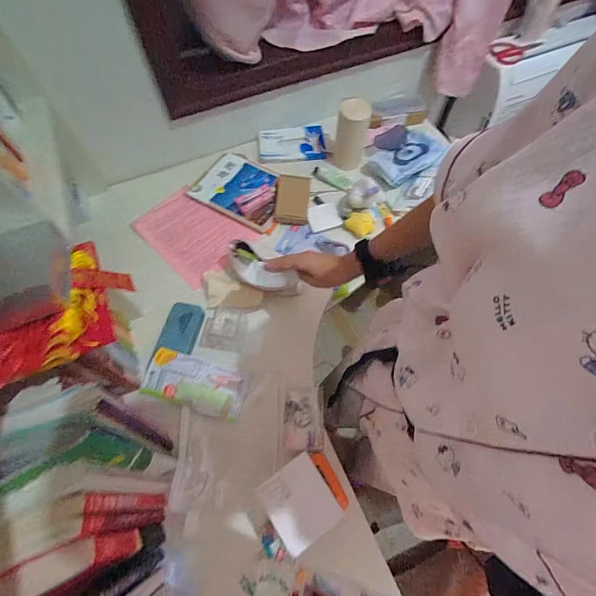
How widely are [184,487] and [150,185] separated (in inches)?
30.60

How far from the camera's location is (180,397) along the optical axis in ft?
2.088

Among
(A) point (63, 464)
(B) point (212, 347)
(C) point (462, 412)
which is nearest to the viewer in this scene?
(C) point (462, 412)

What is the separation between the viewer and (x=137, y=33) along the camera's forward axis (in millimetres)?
679

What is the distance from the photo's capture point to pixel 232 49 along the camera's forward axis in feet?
2.441

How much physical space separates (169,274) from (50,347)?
41.6cm

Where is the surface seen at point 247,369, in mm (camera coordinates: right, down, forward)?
(-105, 147, 679)

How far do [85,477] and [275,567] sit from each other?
346 millimetres

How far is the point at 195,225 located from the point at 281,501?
64.7 centimetres

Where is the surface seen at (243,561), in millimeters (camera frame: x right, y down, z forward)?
(-91, 438, 547)

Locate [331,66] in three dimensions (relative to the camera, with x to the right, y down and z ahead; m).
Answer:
(0.089, -0.607, 0.863)

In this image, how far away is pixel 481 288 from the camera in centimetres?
22.1

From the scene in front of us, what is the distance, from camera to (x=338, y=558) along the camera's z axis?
1.811ft

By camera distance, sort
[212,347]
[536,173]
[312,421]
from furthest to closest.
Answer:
[212,347] → [312,421] → [536,173]

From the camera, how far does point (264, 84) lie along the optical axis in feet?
2.757

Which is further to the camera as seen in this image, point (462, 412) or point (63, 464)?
point (63, 464)

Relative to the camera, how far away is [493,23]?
37.08 inches

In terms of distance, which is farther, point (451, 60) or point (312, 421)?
point (451, 60)

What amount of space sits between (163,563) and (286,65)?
1.076 metres

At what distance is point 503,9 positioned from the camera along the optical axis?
0.914 m

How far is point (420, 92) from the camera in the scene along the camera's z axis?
1.001 meters

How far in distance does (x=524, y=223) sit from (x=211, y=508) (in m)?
0.634

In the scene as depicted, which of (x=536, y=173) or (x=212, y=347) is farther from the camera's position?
(x=212, y=347)
